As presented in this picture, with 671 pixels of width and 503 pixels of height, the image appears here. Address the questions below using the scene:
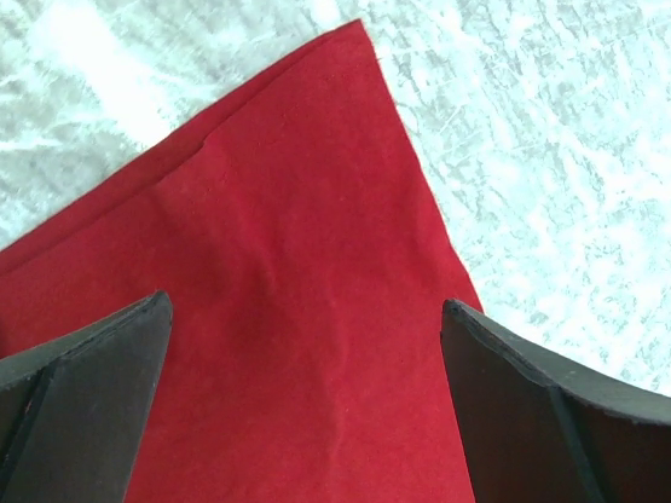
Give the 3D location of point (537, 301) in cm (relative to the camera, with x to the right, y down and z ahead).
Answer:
(15.7, 3.9, 37.0)

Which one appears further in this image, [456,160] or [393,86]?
[456,160]

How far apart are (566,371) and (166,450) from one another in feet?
0.754

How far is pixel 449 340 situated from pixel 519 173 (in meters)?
0.231

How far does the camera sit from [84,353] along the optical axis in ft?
0.314

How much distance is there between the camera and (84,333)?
4.21 inches

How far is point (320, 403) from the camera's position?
29.3cm

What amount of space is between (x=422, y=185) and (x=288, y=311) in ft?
0.370

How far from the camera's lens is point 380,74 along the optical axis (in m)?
0.268

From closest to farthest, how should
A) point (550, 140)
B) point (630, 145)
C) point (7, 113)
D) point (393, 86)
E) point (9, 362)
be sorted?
point (9, 362) → point (7, 113) → point (393, 86) → point (550, 140) → point (630, 145)

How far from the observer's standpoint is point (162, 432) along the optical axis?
0.251m

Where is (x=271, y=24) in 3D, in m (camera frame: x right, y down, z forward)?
(-0.033, -0.115, 0.238)

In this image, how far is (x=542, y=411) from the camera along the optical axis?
81mm

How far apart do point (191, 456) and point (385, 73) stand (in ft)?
0.799

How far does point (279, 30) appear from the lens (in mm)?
241

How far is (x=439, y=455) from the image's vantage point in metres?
0.350

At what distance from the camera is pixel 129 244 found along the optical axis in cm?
22.5

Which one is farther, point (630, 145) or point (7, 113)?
point (630, 145)

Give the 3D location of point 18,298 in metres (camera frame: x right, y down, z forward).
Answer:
(-0.143, 0.021, 0.208)

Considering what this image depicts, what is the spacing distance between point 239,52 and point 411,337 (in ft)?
0.665

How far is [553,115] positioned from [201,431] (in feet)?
1.028

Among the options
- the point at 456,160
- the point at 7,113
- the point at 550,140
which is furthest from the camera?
the point at 550,140

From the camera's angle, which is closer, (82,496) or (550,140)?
(82,496)
